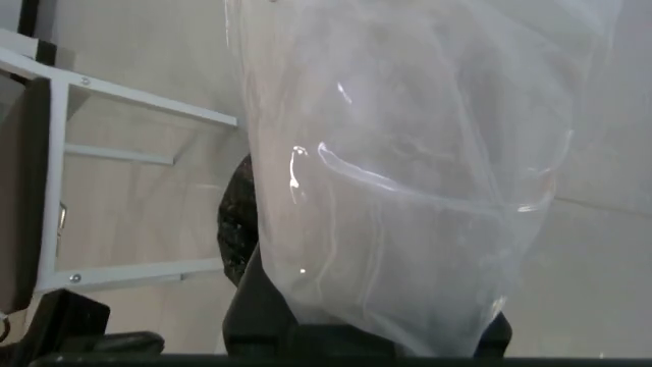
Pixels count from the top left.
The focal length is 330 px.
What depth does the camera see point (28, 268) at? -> 21.9 inches.
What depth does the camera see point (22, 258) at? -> 21.8 inches.
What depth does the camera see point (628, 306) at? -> 16.4 inches.
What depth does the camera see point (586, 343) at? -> 16.9 inches.
